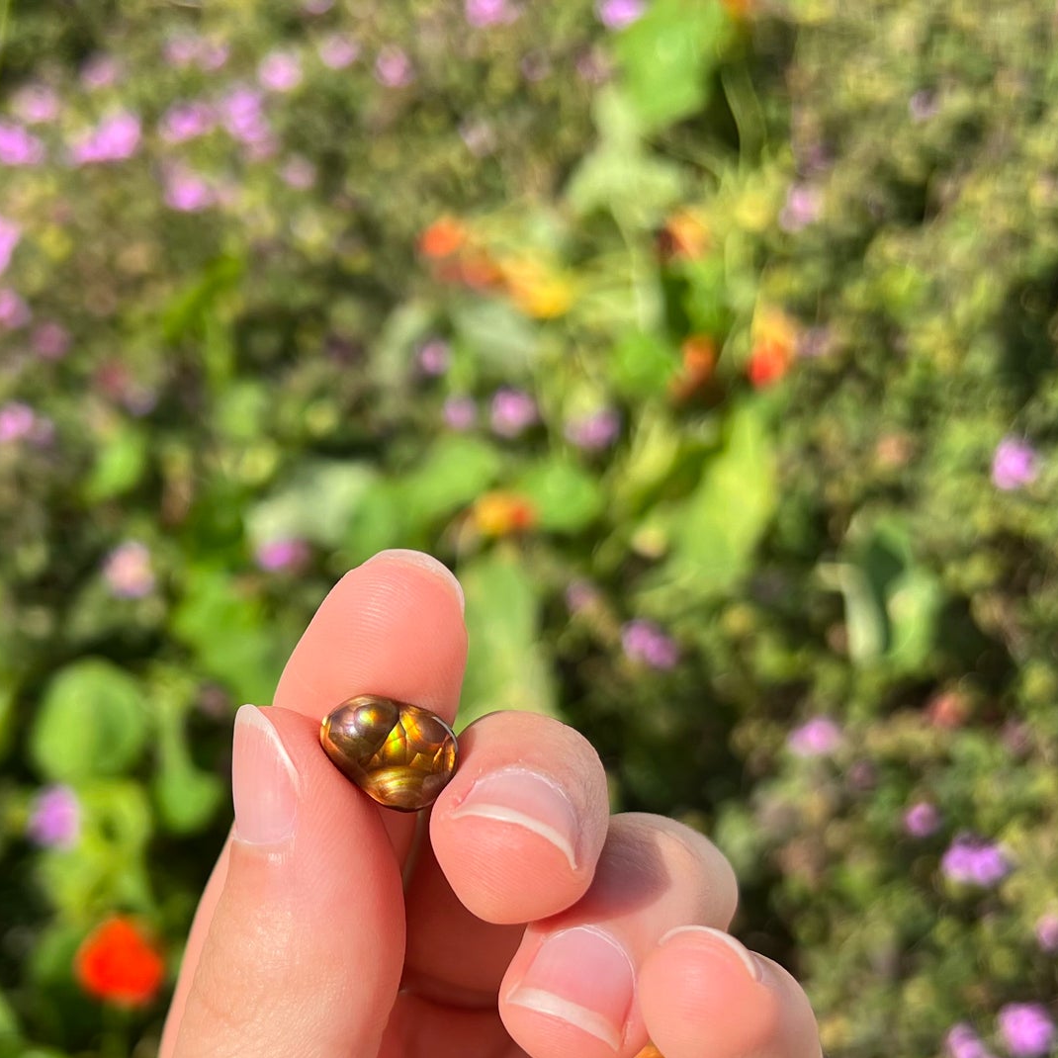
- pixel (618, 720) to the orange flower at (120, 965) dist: 312 millimetres
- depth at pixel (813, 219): 1027 millimetres
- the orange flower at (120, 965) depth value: 872 millimetres
